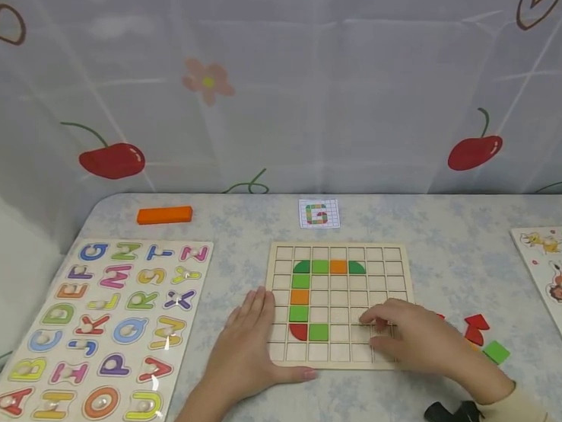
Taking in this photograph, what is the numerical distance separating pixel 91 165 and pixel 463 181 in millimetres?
656

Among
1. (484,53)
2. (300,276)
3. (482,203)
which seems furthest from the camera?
(482,203)

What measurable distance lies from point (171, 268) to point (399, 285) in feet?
1.171

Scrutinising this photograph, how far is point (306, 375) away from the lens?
0.449 metres

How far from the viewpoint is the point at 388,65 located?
474 mm

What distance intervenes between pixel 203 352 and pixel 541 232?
0.573m

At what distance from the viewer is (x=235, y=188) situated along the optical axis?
2.296 ft

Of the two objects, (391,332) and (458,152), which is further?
(458,152)

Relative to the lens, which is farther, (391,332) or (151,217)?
(151,217)

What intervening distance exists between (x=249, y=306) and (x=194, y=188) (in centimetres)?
29.7

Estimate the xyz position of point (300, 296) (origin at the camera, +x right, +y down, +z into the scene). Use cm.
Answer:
(2.9, 14.2, 53.2)

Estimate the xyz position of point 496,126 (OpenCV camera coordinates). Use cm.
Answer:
(35.1, -15.3, 56.6)

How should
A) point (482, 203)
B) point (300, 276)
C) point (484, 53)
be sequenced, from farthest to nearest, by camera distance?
point (482, 203) → point (300, 276) → point (484, 53)

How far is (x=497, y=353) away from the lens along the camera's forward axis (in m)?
0.440

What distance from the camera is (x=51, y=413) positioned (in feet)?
1.496

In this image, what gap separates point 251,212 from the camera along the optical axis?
66.4cm

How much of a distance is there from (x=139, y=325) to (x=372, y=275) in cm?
34.8

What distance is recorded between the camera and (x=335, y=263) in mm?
566

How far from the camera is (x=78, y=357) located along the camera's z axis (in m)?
0.502

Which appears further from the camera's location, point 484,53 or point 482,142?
point 482,142

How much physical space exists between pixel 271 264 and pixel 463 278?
0.984 ft

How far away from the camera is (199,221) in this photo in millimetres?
665

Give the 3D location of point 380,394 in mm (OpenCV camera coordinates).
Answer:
(124, 256, 427)
